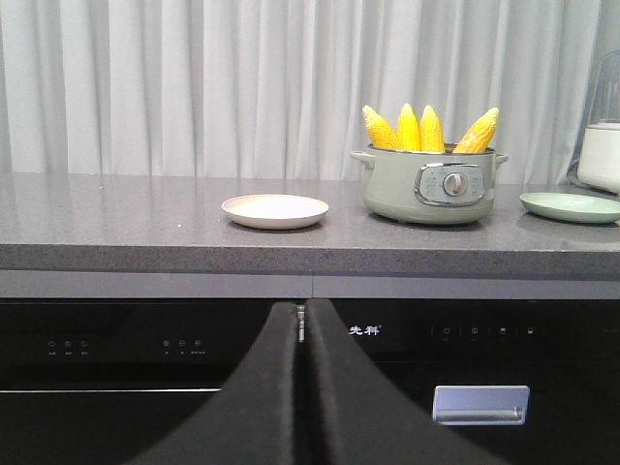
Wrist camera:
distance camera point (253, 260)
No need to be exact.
73 centimetres

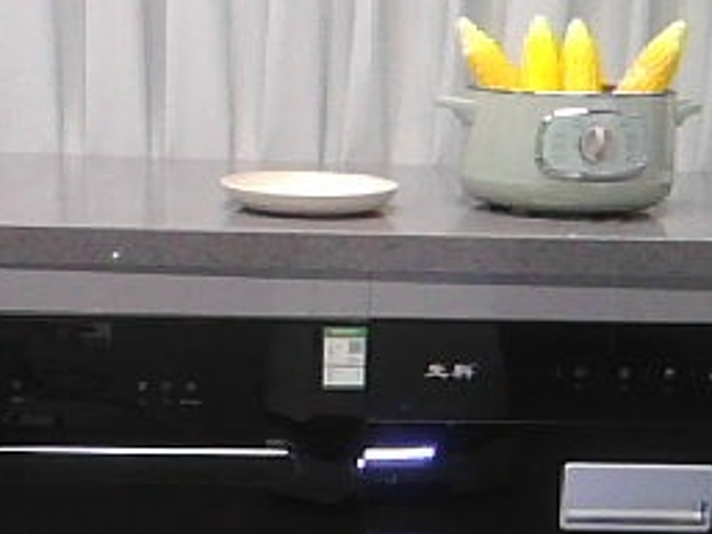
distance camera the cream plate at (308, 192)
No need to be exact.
157 centimetres

